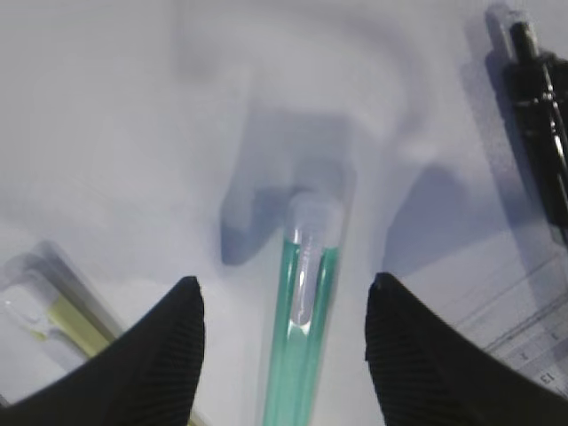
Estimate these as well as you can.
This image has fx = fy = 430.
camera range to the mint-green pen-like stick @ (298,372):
13.9 centimeters
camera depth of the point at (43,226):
14.1 centimeters
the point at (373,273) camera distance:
13.3 centimeters
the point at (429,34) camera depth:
10.7 centimeters
